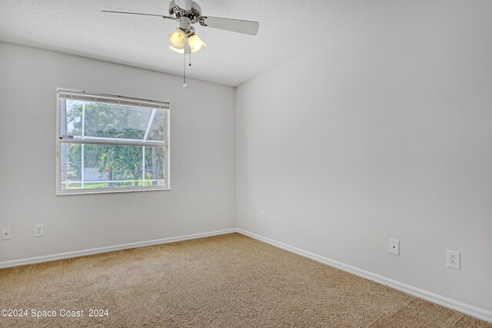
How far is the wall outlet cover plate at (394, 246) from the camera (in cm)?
222.5
